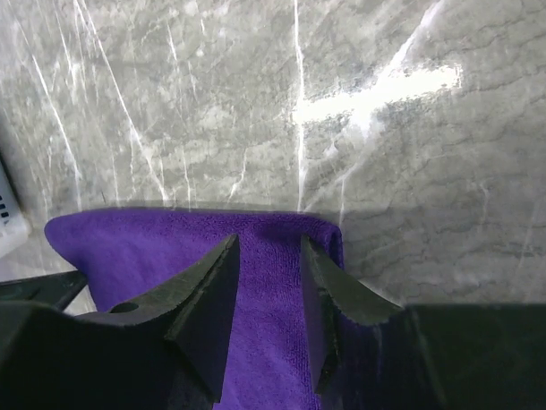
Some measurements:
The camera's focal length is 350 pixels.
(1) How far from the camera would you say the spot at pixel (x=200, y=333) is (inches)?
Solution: 3.4
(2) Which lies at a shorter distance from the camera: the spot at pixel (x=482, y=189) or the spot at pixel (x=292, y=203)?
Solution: spot at pixel (x=482, y=189)
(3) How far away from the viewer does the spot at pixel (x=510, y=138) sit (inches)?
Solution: 3.7
